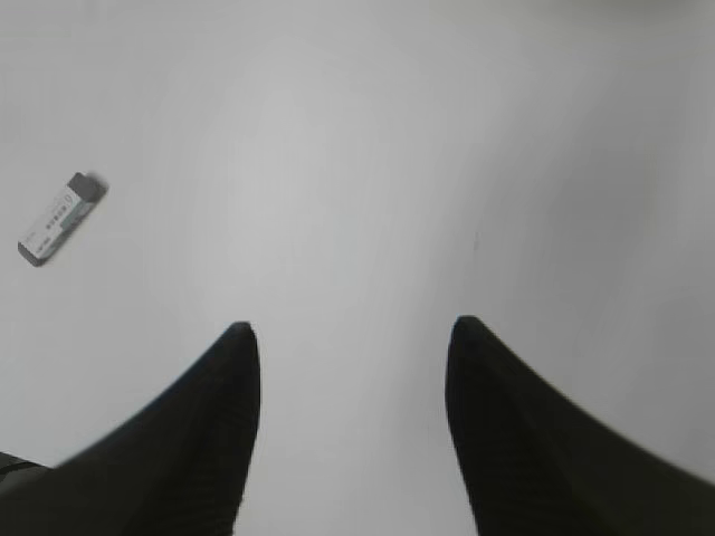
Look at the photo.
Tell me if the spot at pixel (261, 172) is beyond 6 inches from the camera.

Yes

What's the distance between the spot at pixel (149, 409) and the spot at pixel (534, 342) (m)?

Around 0.257 meters

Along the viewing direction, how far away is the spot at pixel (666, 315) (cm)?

Around 29.7 centimeters

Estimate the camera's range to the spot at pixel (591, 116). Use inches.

Around 11.2 inches

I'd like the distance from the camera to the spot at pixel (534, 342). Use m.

Around 0.305 meters

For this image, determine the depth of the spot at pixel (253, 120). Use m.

Around 0.299 meters

